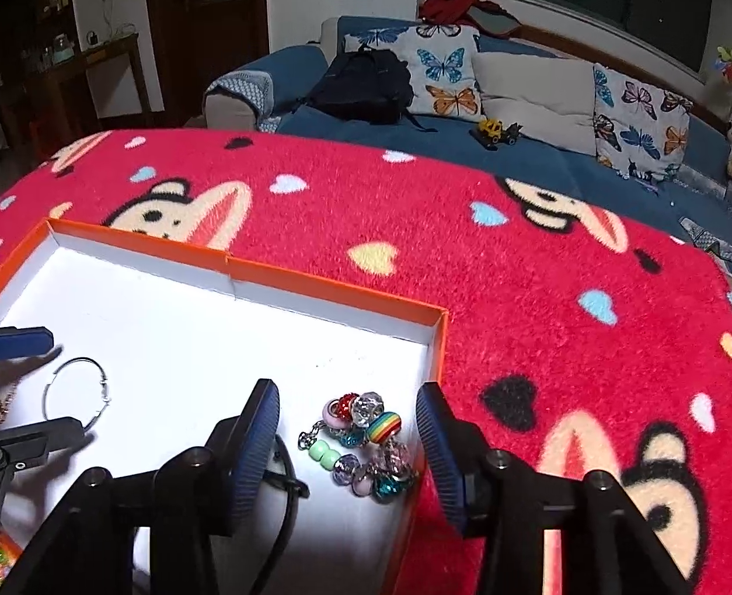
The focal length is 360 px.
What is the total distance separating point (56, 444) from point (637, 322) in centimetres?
35.2

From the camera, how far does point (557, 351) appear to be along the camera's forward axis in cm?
18.8

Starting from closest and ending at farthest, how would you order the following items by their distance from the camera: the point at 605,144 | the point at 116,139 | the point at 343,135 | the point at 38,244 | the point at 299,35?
the point at 38,244 → the point at 116,139 → the point at 343,135 → the point at 605,144 → the point at 299,35

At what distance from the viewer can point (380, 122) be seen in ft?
3.860

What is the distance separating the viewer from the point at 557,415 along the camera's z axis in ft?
0.533

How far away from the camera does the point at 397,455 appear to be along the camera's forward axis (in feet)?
0.401

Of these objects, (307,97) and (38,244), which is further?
(307,97)

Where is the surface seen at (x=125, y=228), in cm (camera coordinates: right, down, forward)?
(-19.6, -5.6, 24.2)

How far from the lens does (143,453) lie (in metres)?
0.133

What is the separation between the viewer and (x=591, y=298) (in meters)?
0.216

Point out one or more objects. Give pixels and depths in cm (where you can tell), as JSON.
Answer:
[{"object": "orange-rimmed tray", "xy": [333, 293], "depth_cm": 17.8}, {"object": "beaded bracelet", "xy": [365, 442]}]

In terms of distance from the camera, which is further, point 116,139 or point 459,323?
point 116,139

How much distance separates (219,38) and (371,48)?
1087 millimetres

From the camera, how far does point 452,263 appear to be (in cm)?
23.0

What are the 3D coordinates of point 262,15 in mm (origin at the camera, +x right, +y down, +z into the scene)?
(-525, -1511, 1423)

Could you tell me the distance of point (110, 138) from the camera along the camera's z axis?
1.267ft

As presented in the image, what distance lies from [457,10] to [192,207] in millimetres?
1688
